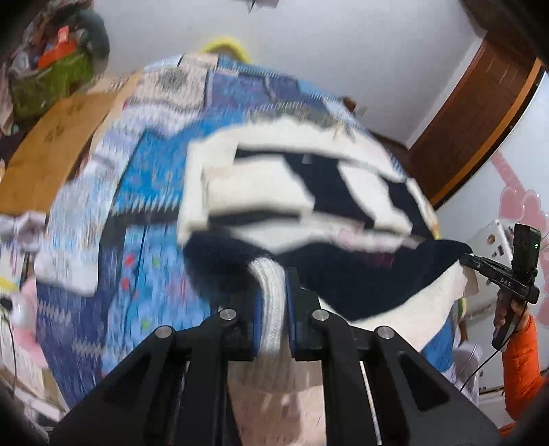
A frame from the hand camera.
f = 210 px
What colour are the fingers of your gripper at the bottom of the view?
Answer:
Black
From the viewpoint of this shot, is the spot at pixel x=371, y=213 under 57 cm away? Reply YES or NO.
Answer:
YES.
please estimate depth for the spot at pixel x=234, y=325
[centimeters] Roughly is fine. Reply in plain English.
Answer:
That's 7 cm.
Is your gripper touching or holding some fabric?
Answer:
Yes, it is.
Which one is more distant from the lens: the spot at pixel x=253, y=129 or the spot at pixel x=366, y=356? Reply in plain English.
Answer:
The spot at pixel x=253, y=129 is farther.
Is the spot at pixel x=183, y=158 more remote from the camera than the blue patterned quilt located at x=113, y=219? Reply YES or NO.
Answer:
YES.
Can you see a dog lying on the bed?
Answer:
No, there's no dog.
